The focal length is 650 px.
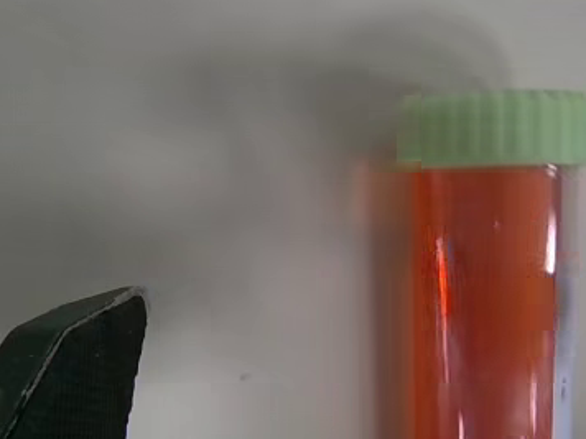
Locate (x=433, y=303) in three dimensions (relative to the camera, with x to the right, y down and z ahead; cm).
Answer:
(2.4, 1.5, 11.2)

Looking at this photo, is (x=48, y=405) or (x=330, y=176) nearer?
(x=48, y=405)

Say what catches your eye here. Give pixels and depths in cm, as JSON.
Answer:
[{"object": "tube", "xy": [483, 383], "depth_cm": 10.9}]

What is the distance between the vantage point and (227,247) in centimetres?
12.0

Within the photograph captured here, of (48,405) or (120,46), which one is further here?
(120,46)

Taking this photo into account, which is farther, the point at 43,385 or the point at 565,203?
the point at 565,203

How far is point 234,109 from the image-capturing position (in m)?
0.119

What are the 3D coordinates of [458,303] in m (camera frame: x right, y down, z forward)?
(0.028, 0.014, 0.109)

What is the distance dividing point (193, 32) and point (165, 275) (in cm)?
4.3

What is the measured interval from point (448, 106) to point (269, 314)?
50 mm

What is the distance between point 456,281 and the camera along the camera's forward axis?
11.0 cm

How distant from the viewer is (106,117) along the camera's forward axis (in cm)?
11.4

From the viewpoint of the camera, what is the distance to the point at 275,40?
0.120 meters

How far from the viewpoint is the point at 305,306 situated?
0.125 metres

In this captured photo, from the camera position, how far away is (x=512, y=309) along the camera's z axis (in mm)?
108

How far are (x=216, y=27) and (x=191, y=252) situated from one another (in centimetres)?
4.0

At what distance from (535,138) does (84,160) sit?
0.075 metres

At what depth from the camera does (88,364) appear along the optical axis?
78 mm
